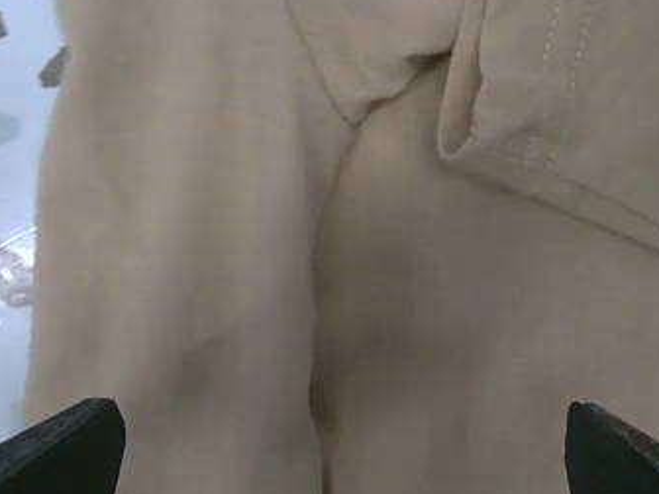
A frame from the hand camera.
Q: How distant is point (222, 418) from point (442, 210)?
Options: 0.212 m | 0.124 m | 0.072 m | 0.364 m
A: 0.072 m
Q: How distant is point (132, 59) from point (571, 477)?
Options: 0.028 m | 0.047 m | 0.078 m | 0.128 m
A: 0.128 m
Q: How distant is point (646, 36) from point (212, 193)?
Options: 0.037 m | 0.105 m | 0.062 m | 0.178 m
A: 0.105 m
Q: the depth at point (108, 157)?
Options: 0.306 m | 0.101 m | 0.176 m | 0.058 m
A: 0.176 m
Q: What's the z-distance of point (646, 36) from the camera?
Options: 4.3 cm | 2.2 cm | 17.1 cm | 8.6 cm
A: 17.1 cm
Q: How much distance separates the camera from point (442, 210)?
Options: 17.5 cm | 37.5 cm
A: 17.5 cm
